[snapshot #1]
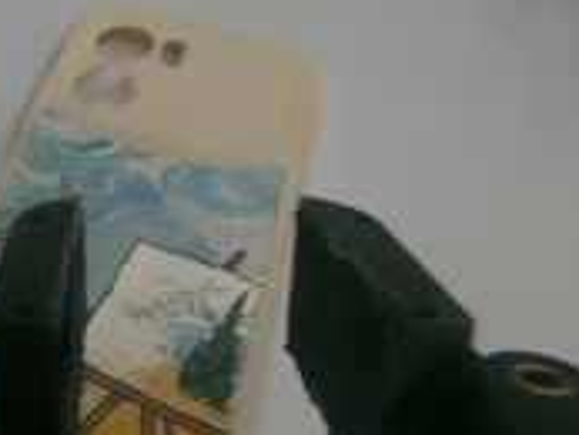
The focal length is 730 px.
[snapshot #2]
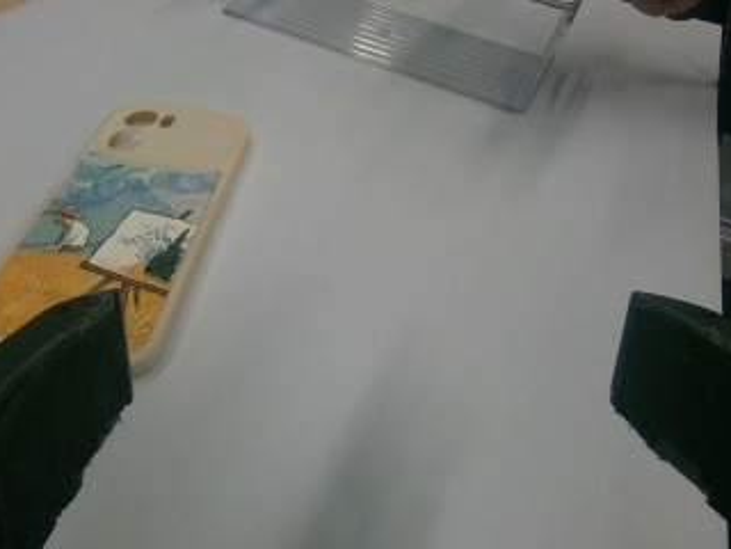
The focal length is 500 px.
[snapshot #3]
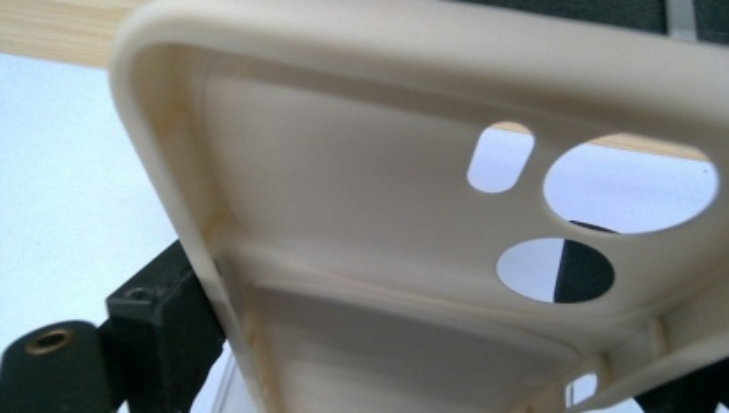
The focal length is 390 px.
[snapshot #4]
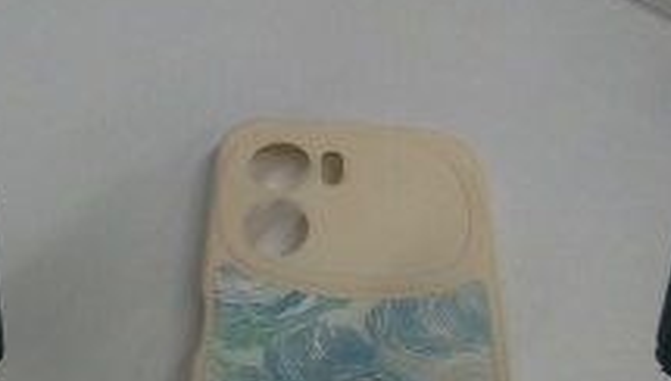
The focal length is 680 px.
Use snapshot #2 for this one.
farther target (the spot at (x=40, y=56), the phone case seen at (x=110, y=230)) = spot at (x=40, y=56)
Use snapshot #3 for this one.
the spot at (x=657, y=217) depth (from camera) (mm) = 201
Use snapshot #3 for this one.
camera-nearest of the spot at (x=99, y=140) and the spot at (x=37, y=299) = spot at (x=37, y=299)
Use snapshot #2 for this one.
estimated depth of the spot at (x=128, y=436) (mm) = 178
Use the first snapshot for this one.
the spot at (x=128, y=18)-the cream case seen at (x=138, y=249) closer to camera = cream case seen at (x=138, y=249)
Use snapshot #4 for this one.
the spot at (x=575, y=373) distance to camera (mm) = 199
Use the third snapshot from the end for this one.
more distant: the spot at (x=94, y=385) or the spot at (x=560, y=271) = spot at (x=560, y=271)
